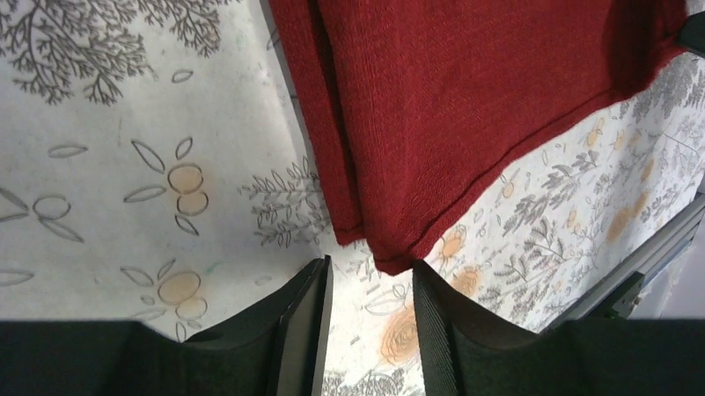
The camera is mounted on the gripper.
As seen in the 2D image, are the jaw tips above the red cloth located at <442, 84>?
No.
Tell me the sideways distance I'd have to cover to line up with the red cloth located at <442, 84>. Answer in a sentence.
My estimate is 28 mm right.
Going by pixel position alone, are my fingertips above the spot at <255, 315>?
Yes.
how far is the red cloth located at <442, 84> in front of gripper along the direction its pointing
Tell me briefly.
52 mm forward.
